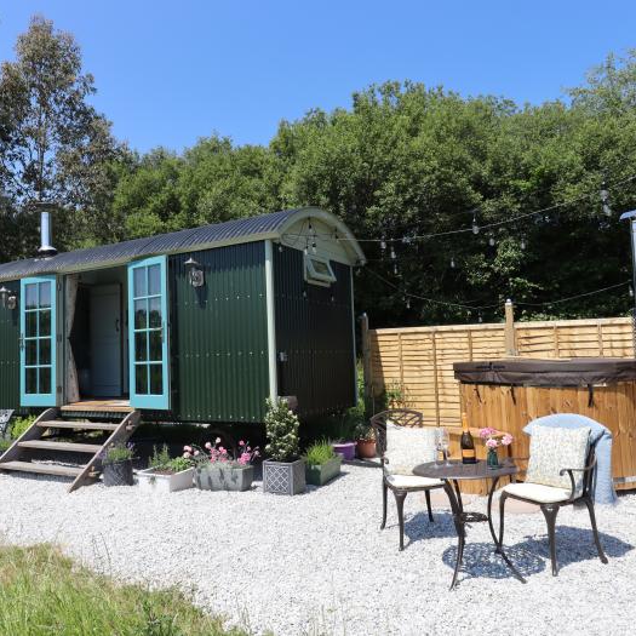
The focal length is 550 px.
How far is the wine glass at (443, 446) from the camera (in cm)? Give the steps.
Edge pixels: (441, 427), (443, 461)
Actual span ≈ 29.5 cm
Span in the image = √((443 − 441)² + (461 − 427)²) = 34 px
Depth = focal length × actual span ÷ span in the image = 550 × 29.5 ÷ 34 = 477.2 cm
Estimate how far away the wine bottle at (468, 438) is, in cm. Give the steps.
Edge pixels: (463, 413), (468, 463)
Actual span ≈ 37.3 cm
Span in the image = √((468 − 463)² + (463 − 413)²) = 50 px
Depth = focal length × actual span ÷ span in the image = 550 × 37.3 ÷ 50 = 410.3 cm
